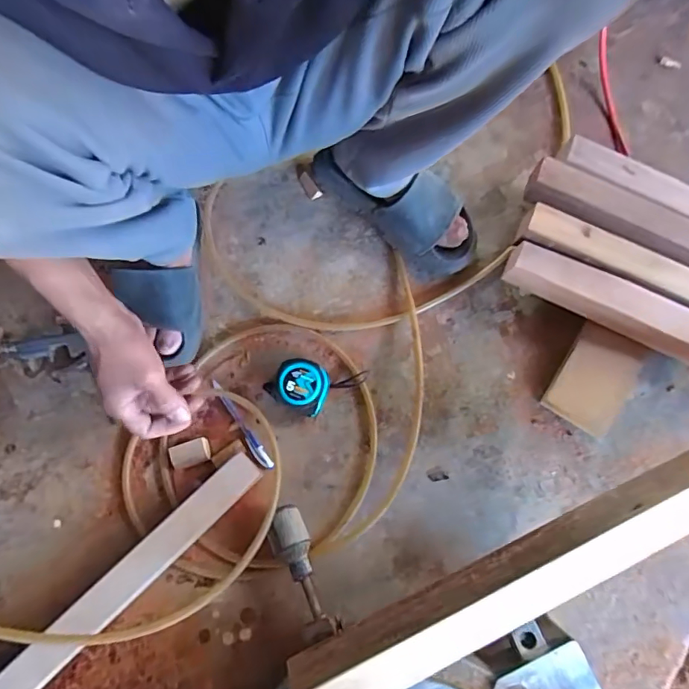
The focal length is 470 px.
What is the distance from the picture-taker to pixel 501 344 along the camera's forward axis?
0.607m

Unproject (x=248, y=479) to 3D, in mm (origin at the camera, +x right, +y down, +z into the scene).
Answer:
(-112, 157, 549)

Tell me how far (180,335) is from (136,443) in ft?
0.460

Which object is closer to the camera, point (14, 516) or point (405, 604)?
point (405, 604)

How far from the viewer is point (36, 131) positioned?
226mm

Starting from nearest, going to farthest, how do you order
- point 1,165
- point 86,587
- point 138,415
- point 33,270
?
point 1,165 < point 33,270 < point 138,415 < point 86,587

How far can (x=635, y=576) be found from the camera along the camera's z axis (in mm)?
533

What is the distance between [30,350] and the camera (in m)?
0.601

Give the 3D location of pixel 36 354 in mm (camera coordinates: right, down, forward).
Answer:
(-392, 13, 601)

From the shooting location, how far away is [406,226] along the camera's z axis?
0.594 metres

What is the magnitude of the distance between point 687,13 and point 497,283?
0.553 meters

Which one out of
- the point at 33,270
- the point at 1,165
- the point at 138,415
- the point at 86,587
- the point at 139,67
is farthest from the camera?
the point at 86,587

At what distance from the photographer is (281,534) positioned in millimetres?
505

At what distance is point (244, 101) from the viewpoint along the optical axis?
1.399 ft

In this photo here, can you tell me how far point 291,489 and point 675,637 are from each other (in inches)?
18.02

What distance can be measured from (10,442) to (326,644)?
448 millimetres

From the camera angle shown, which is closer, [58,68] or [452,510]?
[58,68]

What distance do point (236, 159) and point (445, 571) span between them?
0.506m

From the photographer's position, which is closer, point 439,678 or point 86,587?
point 439,678

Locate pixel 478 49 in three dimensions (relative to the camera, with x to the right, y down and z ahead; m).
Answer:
(0.083, -0.182, 0.291)

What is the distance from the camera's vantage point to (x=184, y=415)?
47.5cm

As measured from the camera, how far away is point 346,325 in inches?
24.13

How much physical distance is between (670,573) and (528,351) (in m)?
0.294
